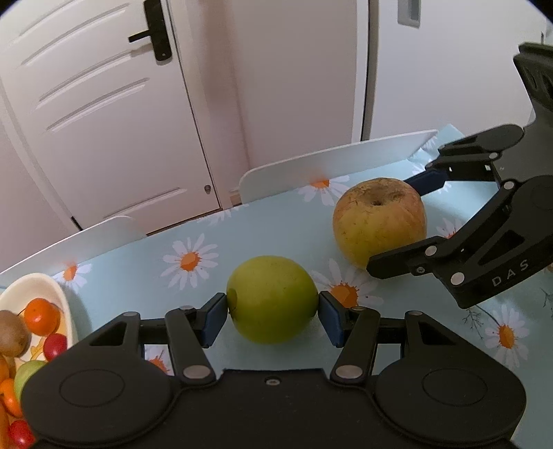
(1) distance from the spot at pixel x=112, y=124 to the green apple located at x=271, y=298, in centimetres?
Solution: ~108.5 centimetres
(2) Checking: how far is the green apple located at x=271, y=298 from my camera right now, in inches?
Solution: 5.1 inches from the camera.
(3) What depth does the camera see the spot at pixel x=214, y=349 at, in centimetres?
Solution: Close to 16.8 centimetres.
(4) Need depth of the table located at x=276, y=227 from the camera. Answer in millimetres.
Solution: It's 235 millimetres away.
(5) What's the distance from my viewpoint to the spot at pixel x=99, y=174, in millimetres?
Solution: Approximately 951 millimetres.
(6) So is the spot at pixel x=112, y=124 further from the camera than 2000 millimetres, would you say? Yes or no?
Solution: no
